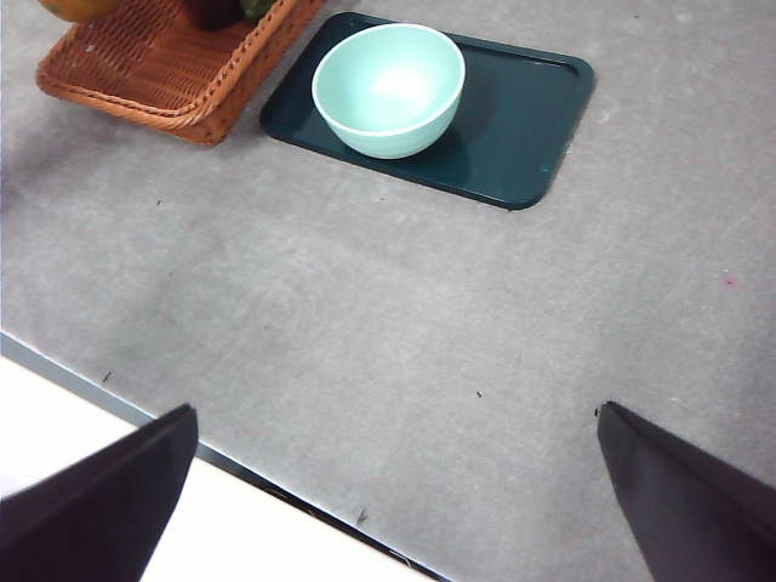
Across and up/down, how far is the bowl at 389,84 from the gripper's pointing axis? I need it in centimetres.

0.7 cm left; 6.6 cm up

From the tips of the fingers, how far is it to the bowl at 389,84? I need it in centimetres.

Approx. 41.3 cm

